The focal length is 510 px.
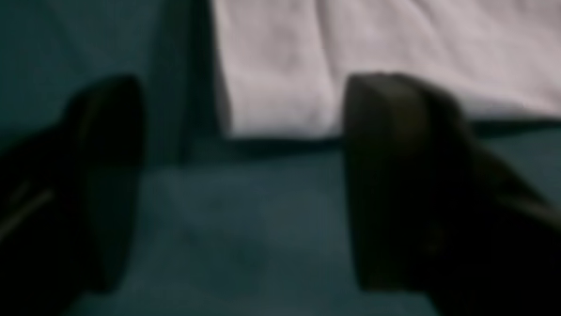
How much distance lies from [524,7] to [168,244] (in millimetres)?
148

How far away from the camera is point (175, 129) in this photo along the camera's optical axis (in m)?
0.135

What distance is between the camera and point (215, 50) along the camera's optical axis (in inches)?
5.45

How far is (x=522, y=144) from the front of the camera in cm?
18.6

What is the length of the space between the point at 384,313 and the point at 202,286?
6.2 cm

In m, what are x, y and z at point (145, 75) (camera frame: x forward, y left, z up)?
(0.131, 0.035, 0.021)

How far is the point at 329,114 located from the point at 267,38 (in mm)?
28

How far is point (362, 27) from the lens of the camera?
157mm

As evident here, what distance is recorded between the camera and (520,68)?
182 millimetres

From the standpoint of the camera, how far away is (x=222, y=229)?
14.2 centimetres

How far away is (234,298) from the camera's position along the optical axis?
5.69 inches

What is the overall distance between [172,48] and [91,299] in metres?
0.068

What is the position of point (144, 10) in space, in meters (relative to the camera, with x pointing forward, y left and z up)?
(0.130, 0.035, 0.038)

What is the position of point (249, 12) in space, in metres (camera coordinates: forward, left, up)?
(0.142, 0.009, 0.041)

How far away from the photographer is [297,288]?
0.500 ft

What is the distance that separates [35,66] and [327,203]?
0.089 meters

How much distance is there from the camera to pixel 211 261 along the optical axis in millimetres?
141
